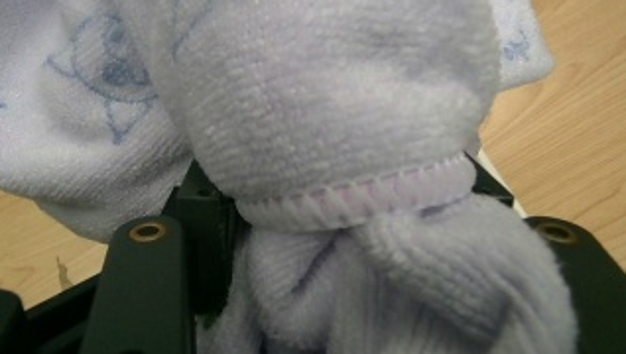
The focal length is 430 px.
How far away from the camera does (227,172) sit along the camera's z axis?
0.077 m

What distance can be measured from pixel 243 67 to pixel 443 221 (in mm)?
41

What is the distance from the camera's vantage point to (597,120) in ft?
1.129

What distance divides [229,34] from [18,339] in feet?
0.187

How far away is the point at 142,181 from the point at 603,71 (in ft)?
1.254

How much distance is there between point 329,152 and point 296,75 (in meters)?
0.013

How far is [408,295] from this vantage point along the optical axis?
6.7cm

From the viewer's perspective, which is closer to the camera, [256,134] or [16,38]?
[256,134]

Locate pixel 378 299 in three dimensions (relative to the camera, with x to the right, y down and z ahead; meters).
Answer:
(0.010, 0.019, 0.070)

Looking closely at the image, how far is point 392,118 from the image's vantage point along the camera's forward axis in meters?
0.067

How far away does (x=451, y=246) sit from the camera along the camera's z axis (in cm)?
6.4

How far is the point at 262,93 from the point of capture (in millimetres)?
69

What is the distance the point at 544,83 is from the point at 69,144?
14.09 inches

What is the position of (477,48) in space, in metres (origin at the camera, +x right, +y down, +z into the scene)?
(0.027, -0.021, 0.072)

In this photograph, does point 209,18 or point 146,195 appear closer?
point 209,18

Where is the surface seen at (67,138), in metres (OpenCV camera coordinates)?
(-0.058, -0.009, 0.097)

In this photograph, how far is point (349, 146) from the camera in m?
0.067

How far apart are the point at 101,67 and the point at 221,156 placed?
1.69 inches

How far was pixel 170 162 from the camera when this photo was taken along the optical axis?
0.099 meters

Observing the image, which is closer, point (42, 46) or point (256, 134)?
point (256, 134)

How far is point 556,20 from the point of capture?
1.197 ft
